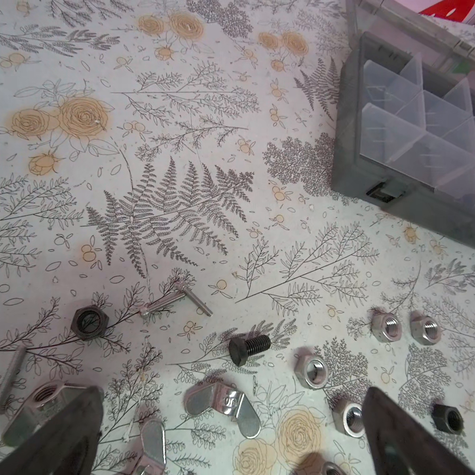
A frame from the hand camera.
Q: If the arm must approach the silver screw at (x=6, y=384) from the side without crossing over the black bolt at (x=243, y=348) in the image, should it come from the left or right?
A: left
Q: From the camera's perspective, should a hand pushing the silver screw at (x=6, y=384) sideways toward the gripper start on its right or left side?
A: left
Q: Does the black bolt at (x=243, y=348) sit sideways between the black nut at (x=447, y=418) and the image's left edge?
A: yes
